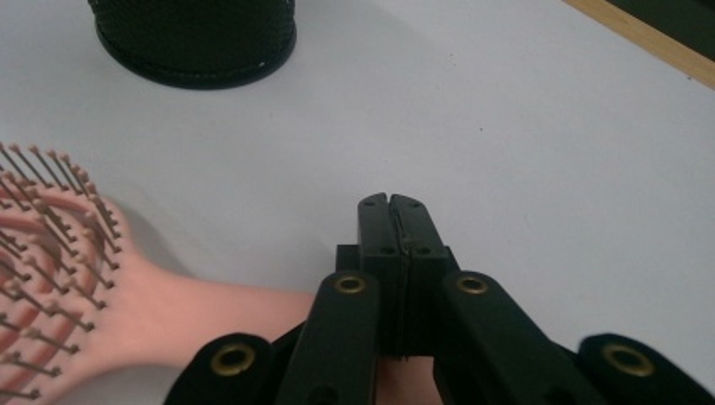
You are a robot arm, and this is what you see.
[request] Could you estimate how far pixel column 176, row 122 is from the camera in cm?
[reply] Pixel column 176, row 122 sits about 13.8 centimetres away.
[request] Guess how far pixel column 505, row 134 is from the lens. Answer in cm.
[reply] Depth: 17.3 centimetres.
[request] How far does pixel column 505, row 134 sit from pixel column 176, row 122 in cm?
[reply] I'd say 14.3 centimetres.
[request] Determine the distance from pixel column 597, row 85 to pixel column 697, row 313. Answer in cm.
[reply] They're about 13.2 centimetres apart.
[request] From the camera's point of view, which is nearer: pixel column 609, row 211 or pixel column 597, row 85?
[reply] Should be pixel column 609, row 211.
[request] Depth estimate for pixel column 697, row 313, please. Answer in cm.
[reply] Around 14.1 centimetres.
